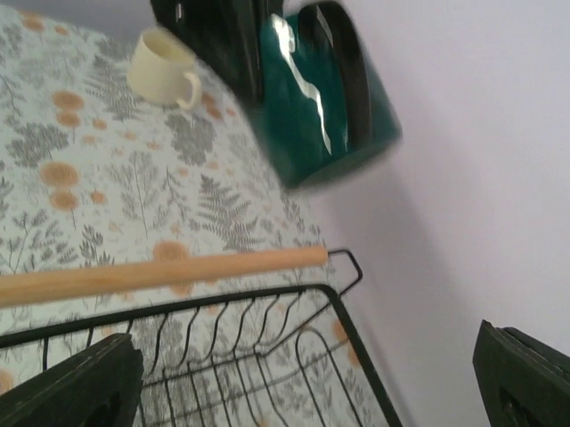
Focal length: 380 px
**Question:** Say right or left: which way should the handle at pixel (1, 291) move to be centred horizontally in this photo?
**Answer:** Right.

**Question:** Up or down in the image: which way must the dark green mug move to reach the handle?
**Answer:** Down.

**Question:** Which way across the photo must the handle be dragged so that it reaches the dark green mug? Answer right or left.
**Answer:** Right.

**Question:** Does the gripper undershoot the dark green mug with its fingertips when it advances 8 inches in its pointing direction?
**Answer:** No.

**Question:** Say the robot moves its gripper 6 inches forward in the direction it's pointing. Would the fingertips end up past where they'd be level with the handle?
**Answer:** Yes.

